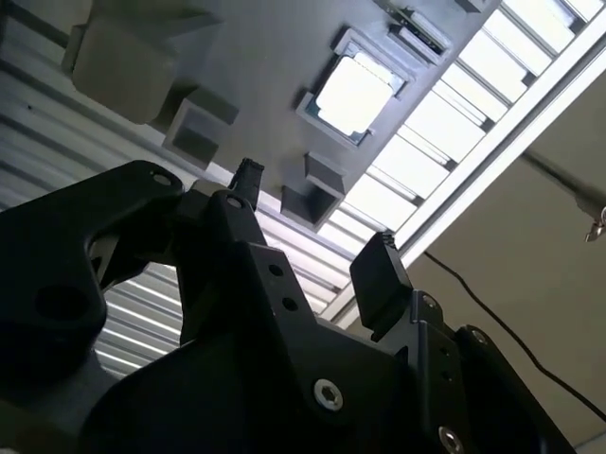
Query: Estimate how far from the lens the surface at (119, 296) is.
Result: Approximately 14.8 in
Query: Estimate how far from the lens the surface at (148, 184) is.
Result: Approximately 3.8 in
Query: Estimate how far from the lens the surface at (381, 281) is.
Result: Approximately 5.3 in
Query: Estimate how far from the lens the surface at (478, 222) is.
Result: Approximately 47.9 in
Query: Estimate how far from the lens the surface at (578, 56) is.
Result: Approximately 10.3 in
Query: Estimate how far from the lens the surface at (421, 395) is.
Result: Approximately 2.9 in
